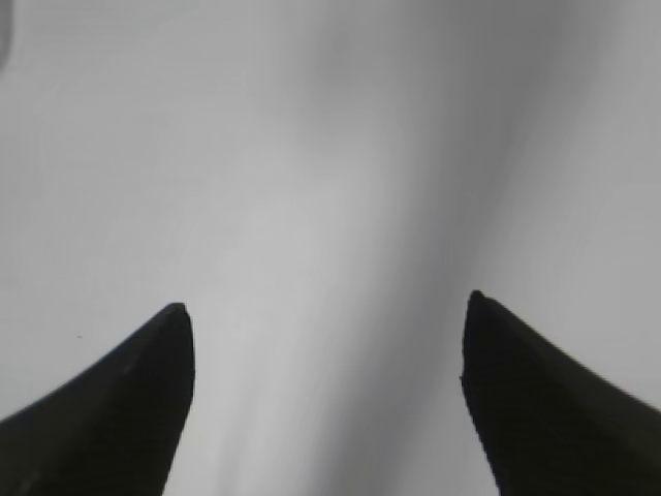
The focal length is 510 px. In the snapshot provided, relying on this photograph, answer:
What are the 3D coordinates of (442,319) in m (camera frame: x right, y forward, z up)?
(0.057, 0.262, -0.047)

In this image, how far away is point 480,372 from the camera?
109mm

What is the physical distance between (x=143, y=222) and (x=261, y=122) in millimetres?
81

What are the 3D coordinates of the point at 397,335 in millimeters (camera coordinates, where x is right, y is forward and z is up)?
(34, 266, -55)

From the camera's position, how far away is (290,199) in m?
0.252

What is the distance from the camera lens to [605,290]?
0.253 m

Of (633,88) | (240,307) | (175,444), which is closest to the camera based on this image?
(175,444)

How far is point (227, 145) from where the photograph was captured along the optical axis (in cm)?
24.7

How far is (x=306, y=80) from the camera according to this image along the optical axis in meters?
0.237

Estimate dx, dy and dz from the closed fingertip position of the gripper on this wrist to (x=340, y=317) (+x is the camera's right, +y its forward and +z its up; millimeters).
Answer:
(5, 144, -21)

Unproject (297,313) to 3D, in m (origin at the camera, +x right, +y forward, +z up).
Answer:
(-0.019, 0.266, -0.044)

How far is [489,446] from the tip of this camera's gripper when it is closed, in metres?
0.042

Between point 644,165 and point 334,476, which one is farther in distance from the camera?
point 334,476

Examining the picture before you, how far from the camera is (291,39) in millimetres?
233

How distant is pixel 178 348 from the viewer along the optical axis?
0.108 metres

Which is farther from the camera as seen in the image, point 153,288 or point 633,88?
point 153,288

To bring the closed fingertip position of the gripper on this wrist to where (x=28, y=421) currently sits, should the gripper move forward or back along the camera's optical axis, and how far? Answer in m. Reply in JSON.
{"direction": "back", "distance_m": 0.048}

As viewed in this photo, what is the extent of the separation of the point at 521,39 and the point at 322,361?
0.605 ft

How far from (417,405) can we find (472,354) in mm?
176

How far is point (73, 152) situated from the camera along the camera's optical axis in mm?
252

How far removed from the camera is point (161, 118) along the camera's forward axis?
0.805ft

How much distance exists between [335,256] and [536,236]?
9.9 cm

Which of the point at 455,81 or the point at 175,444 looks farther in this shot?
the point at 455,81

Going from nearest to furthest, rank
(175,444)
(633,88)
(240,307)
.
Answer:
(175,444) → (633,88) → (240,307)

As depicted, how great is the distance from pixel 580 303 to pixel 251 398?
18.0cm

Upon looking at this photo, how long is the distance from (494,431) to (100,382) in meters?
0.075

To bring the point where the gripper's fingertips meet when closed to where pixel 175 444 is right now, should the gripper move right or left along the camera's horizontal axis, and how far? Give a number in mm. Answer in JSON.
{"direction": "left", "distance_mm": 32}
